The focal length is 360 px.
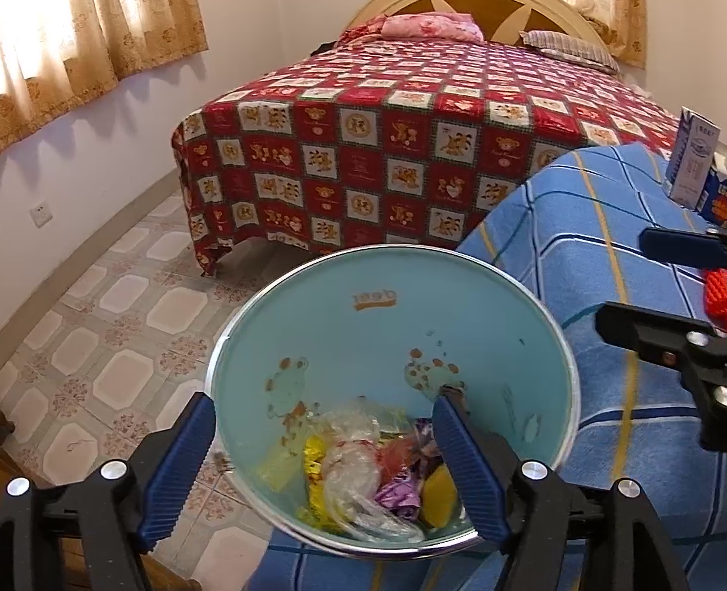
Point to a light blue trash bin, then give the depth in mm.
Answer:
[382,331], 332 mm

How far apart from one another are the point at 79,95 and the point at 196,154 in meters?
0.818

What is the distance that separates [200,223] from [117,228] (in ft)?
2.658

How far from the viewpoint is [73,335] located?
1001mm

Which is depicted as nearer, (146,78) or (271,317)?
(271,317)

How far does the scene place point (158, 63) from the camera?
1.298 meters

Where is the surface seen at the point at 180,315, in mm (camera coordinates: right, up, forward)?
(-589, -63, 1066)

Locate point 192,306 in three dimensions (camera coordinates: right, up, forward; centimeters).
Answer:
(-55.7, -3.5, 109.3)

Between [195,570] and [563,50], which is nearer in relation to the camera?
[195,570]

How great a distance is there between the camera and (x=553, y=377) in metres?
0.205

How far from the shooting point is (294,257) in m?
1.235

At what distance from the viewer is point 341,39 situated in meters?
1.810

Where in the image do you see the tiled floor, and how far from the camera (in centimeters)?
(117, 331), 101.9 centimeters

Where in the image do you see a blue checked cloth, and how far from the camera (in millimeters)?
(588, 284), 228 millimeters

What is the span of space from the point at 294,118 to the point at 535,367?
2.322 feet

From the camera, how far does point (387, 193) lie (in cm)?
78.4

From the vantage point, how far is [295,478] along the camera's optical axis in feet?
0.980

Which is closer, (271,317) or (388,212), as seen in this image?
(271,317)

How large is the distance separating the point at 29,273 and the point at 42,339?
288 mm

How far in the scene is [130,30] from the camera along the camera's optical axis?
0.990 metres

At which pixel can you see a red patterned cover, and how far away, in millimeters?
(411,143), 683 millimeters
